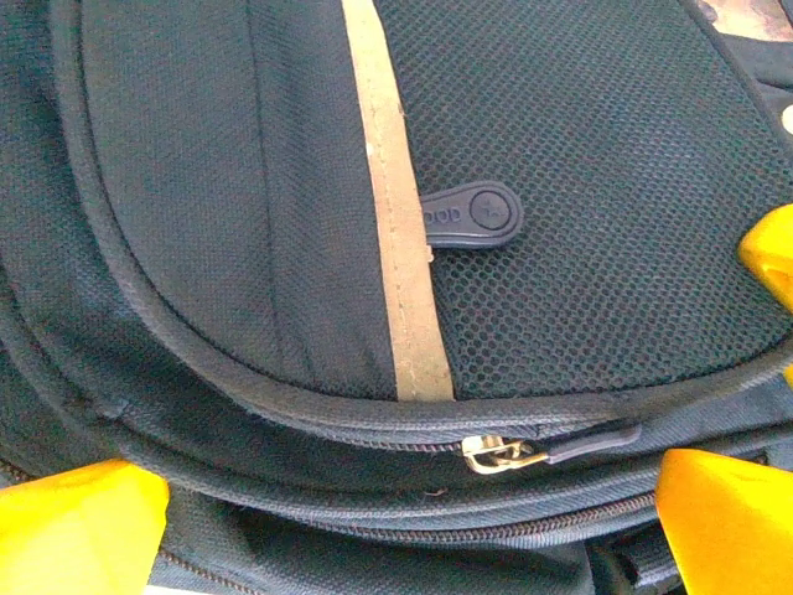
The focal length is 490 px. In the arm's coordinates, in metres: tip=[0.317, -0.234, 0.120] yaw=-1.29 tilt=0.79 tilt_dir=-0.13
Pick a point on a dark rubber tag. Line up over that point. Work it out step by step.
Dark rubber tag: pixel (477, 215)
Where the gripper would land: (408, 481)
Gap right in the image ~ 0.008 m
Gap up in the image ~ 0.050 m
Image right, in the arm's axes = (cos(yaw), sin(yaw)) = (cos(-1.29), sin(-1.29)) = (0.277, -0.961)
Image up, in the arm's axes = (-sin(yaw), cos(yaw)) = (0.961, 0.277)
Move = gap right * image right + gap up * image up = 0.008 * (0.277, -0.961) + 0.050 * (0.961, 0.277) = (0.050, 0.006) m
Target = tip + move = (0.317, -0.234) + (0.050, 0.006) = (0.367, -0.228) m
Length of the move = sqrt(0.050**2 + 0.006**2) = 0.050 m
Lined up before the move (within 0.02 m)? 0.050 >= 0.02, so no
